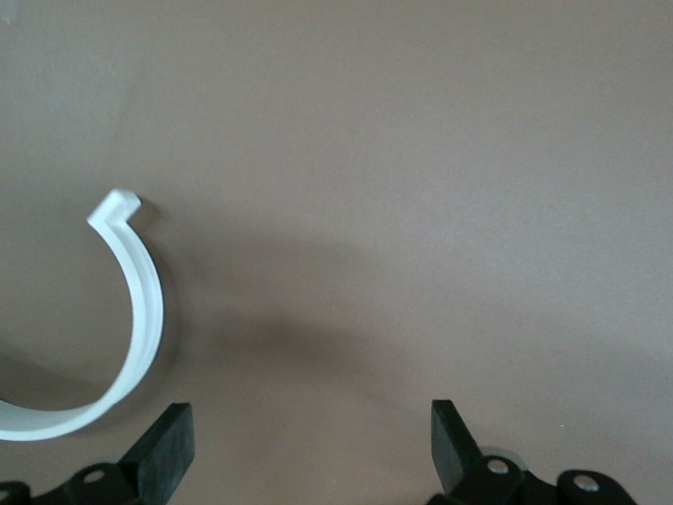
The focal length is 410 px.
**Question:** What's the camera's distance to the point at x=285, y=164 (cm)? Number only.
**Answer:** 26.0

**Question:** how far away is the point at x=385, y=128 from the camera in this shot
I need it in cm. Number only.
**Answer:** 25.7

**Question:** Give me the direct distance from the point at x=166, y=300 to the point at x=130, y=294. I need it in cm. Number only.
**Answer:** 2.7

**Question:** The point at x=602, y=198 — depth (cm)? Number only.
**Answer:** 25.8

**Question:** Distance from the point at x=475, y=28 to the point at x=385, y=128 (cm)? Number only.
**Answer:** 8.3

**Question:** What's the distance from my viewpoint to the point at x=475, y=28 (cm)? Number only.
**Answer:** 25.2

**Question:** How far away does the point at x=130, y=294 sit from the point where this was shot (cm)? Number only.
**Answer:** 24.3

